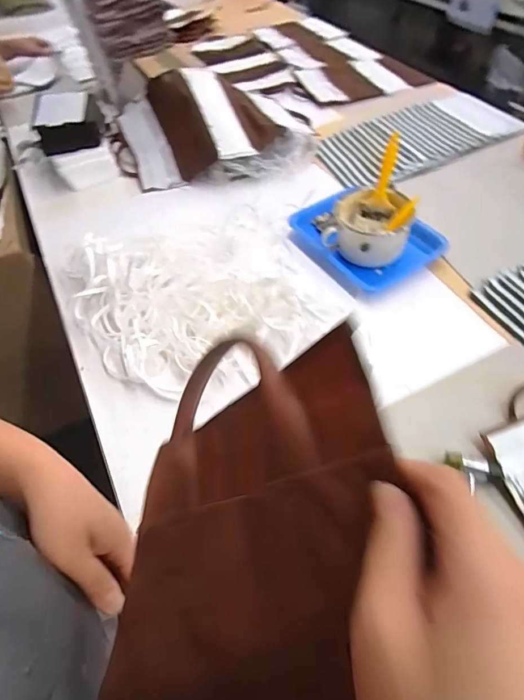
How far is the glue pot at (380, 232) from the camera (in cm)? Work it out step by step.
Endpoints: (334, 218), (415, 218)
Real span ≈ 15.9 cm
Span in pixels = 415 − 334 = 81 px
Focal length ≈ 390 px
Depth = focal length × real span / span in pixels = 390 × 15.9 / 81 = 76.6 cm
